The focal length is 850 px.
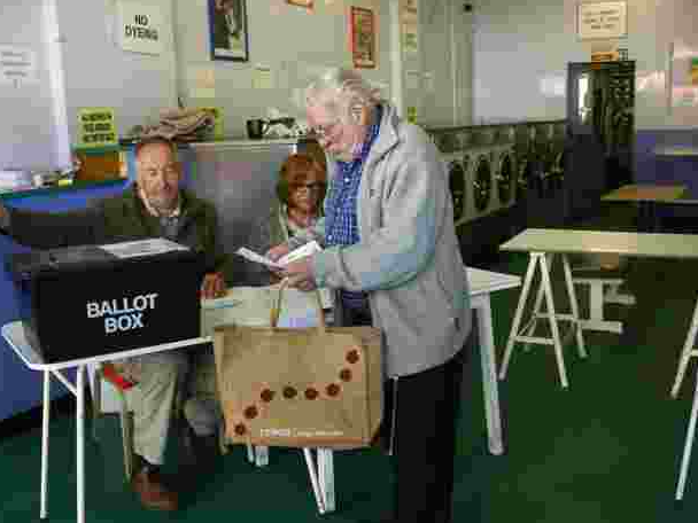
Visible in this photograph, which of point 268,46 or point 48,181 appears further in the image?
point 268,46

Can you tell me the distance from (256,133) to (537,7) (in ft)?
22.5

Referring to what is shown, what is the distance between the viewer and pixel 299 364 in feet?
7.69

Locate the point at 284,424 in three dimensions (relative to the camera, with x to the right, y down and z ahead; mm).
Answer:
(-182, 461, 2376)

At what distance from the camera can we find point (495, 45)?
11.3 m

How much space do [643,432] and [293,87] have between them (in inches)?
166

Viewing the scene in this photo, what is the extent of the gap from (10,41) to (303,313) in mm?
2493

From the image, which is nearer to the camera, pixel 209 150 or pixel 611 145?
pixel 209 150

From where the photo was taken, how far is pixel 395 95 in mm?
8623

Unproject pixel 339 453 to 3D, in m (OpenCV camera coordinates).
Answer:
(-0.04, 0.86, 3.74)

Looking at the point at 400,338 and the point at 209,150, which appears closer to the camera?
the point at 400,338

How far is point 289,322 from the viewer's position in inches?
112

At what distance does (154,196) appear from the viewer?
3.36 meters

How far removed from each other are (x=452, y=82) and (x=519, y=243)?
5976 millimetres

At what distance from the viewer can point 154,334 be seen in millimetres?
2598

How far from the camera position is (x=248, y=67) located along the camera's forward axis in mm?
6361

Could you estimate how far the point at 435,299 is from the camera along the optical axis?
2.32m

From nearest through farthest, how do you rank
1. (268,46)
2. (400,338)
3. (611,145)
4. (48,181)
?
(400,338)
(48,181)
(268,46)
(611,145)

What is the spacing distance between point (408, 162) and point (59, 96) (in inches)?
117

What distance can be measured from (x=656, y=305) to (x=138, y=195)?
416cm

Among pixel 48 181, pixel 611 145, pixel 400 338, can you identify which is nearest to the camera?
pixel 400 338

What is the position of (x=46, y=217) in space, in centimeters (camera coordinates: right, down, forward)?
(-111, -16, 316)

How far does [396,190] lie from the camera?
2.24 m
